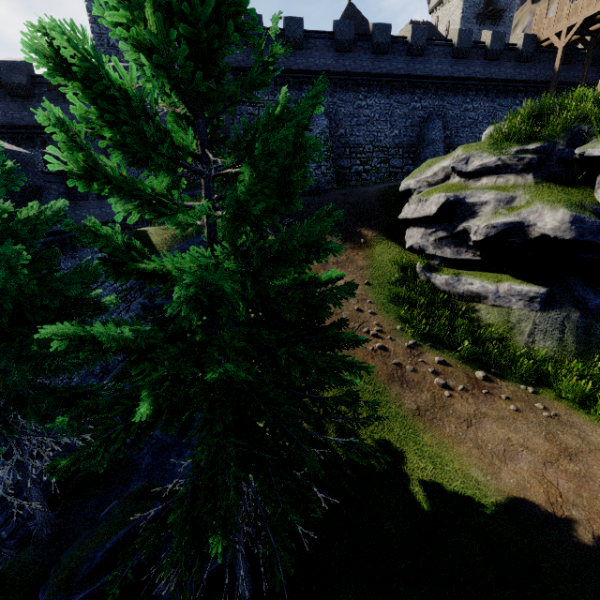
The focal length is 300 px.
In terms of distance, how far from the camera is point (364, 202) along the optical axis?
18.6 m

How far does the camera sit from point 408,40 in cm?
2389

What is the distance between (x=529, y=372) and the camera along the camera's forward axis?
9734 mm

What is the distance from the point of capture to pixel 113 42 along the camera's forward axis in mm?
22797

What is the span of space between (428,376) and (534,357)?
402 cm

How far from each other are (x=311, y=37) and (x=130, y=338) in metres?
28.5

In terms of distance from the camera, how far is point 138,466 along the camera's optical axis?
34.3 ft

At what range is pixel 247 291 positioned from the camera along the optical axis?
12.8ft

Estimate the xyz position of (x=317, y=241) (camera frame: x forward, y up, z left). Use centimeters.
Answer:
(354, 69, -20)

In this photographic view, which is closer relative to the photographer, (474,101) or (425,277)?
(425,277)

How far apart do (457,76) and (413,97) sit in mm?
3788

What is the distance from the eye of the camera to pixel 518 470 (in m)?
6.81

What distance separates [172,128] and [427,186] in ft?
38.0

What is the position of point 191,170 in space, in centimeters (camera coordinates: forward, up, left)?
(419, 181, 151)

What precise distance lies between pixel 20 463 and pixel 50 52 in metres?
9.54

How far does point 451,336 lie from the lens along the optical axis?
34.9ft

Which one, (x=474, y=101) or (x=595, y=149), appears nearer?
(x=595, y=149)

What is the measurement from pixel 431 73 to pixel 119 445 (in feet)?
107

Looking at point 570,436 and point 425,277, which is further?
point 425,277

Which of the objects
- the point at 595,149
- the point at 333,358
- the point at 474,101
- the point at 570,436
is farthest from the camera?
the point at 474,101

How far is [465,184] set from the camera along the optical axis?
11891 mm

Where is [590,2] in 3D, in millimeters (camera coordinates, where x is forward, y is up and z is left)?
(21156, 20991, -20462)

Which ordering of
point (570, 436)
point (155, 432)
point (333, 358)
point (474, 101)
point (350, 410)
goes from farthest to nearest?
point (474, 101), point (155, 432), point (570, 436), point (350, 410), point (333, 358)
